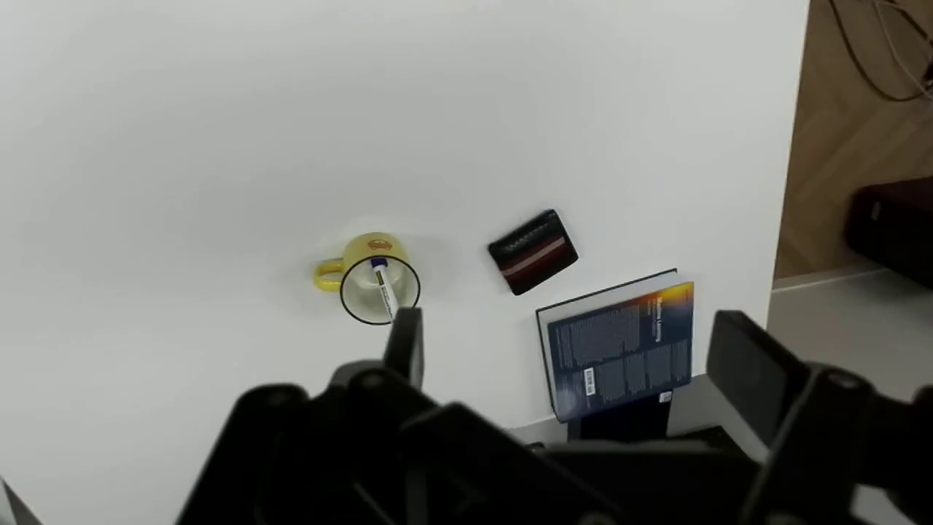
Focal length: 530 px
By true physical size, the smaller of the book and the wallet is the wallet.
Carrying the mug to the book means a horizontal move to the right in the frame.
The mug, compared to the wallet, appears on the left side in the image.
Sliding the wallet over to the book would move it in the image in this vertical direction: down.
